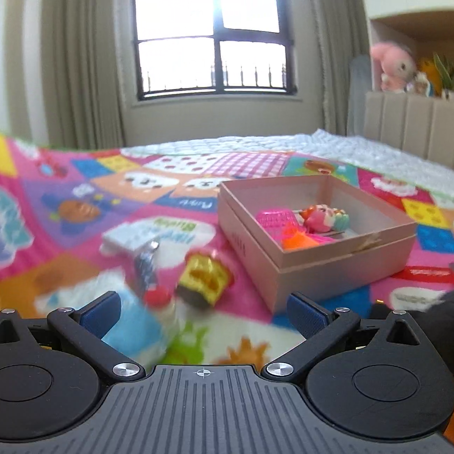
Across the image, toward the pink box near 375,251, which way does the red cap near 158,297 need to go? Left or right? Answer: Right.
Is the 50 millimetres opening of the gripper wide enough for the red cap near 158,297? Yes or no? Answer: Yes.
